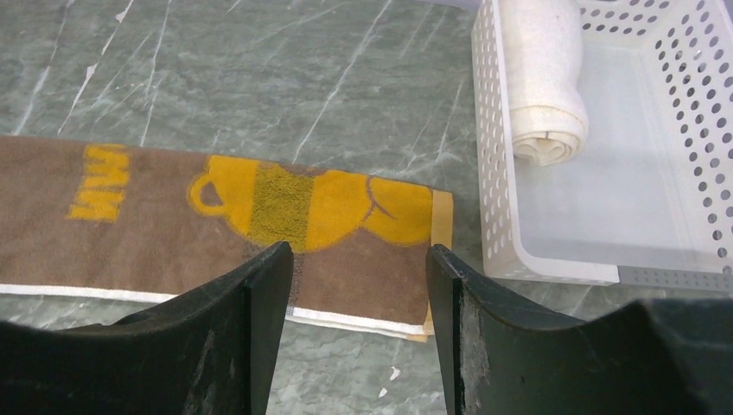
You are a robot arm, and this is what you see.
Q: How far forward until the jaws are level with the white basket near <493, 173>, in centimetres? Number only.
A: 12.4
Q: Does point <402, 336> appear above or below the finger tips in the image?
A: below
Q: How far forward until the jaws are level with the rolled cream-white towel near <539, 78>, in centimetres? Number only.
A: 19.2
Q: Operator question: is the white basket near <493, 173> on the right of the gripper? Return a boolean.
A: true
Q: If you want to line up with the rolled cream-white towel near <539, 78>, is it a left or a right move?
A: right
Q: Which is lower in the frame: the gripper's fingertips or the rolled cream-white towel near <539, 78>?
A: the gripper's fingertips
